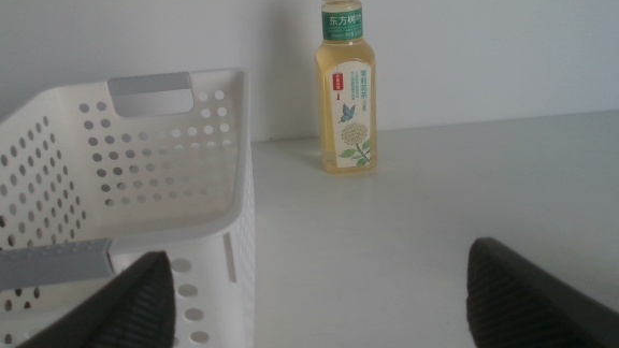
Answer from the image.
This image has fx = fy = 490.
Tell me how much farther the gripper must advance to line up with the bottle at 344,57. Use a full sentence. The forward offset of the bottle at 344,57 from the gripper's fingertips along the tool axis is 387 mm.
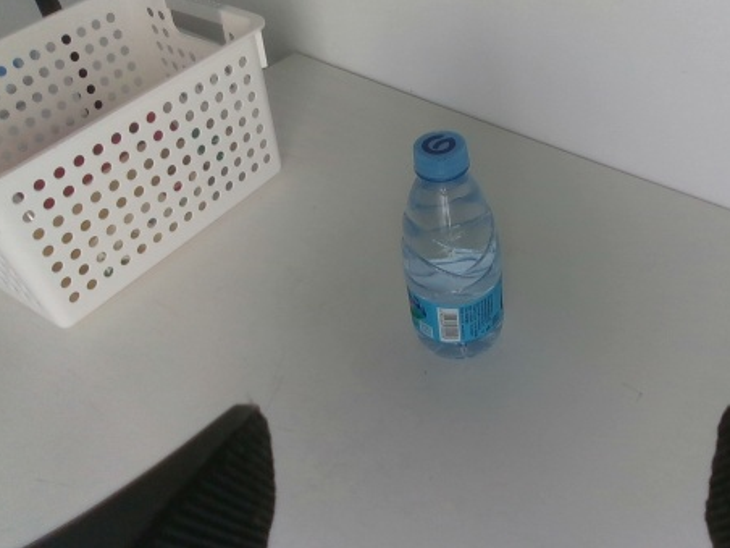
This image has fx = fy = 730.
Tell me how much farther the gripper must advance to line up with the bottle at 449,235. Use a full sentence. The forward offset of the bottle at 449,235 from the gripper's fingertips along the tool axis is 316 mm.
